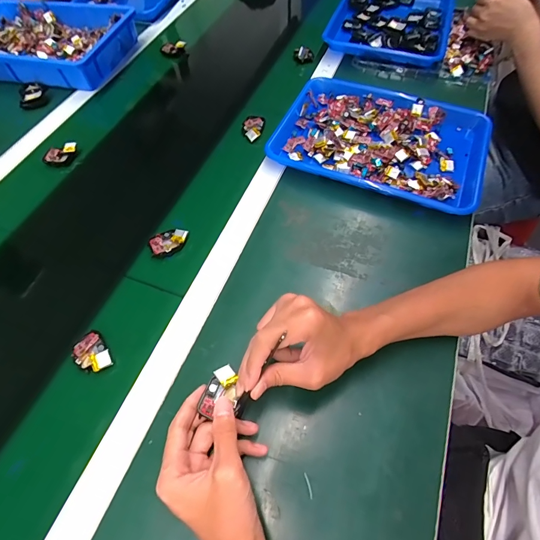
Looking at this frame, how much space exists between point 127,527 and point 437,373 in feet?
1.168

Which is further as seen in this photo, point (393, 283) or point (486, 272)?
point (393, 283)

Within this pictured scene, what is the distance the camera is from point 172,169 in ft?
5.083

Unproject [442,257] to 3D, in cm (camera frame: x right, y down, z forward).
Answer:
(23.8, -1.7, 48.6)

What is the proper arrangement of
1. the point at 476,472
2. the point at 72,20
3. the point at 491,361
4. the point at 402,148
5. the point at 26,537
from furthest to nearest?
1. the point at 72,20
2. the point at 491,361
3. the point at 402,148
4. the point at 476,472
5. the point at 26,537

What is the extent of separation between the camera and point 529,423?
684 millimetres

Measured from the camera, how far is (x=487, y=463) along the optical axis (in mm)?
446

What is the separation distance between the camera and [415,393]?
1.297ft

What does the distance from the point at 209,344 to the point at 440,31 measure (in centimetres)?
81.3

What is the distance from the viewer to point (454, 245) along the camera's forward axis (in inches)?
19.38

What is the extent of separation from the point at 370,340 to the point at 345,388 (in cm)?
7.8

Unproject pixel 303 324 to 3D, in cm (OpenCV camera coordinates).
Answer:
(3.0, 4.8, 31.1)

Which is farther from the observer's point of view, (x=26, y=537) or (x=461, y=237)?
(x=461, y=237)

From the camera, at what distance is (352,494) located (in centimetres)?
34.5

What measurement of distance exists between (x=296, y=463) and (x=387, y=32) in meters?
0.825

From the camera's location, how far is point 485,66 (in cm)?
71.9

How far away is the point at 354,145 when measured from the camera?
0.598 meters

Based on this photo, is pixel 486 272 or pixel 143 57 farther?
pixel 143 57

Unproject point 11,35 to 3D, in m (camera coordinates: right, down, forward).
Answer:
(-0.573, -0.521, 0.784)

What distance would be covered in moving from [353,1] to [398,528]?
996 millimetres

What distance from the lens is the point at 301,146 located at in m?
0.592

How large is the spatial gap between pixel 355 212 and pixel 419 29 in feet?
1.706

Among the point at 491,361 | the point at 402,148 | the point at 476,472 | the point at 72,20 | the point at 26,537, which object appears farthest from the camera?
the point at 72,20
